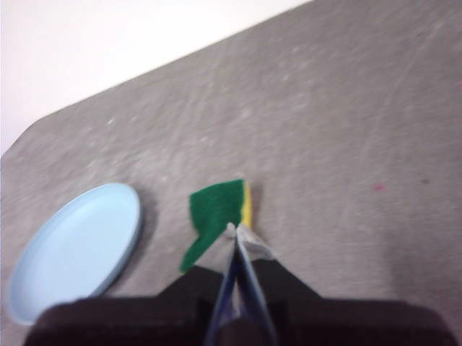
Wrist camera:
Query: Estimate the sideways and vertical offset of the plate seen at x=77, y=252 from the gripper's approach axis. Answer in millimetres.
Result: The gripper should go 206 millimetres to the left and 179 millimetres down.
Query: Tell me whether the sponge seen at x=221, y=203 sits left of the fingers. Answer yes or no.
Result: Yes.
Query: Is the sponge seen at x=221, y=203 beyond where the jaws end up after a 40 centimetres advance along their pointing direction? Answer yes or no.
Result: No.
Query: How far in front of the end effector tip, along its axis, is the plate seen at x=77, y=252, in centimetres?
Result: 24.4 centimetres along the approach axis.
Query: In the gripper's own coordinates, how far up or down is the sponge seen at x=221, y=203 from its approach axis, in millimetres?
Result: You'd move 76 millimetres down.
